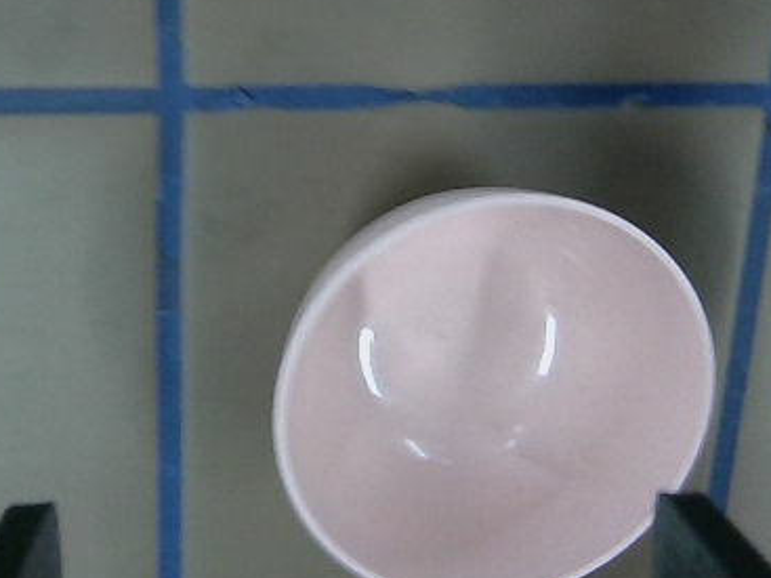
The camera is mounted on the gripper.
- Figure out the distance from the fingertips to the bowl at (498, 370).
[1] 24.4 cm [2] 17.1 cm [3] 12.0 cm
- [1]
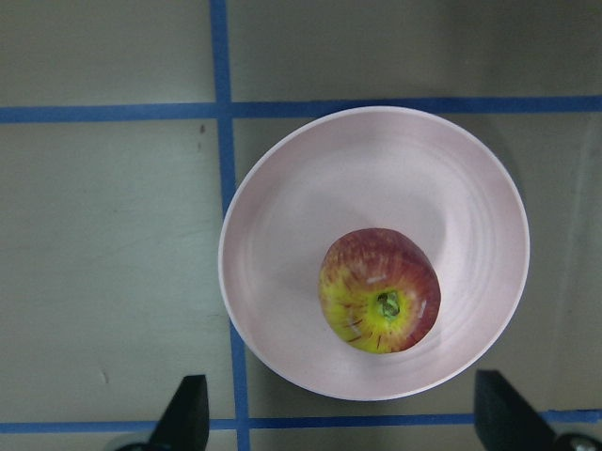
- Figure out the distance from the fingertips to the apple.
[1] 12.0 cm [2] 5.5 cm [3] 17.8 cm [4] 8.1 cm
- [4]
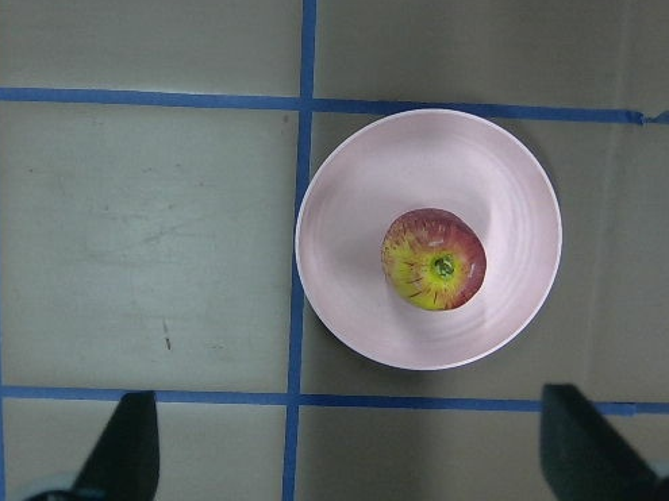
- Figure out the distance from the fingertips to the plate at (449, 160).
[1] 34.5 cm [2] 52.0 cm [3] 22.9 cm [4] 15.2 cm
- [1]
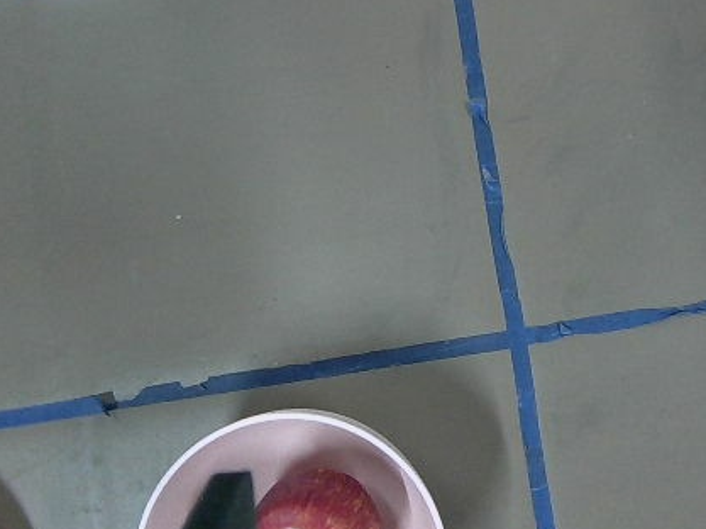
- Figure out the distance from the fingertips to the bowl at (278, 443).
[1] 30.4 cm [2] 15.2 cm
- [1]
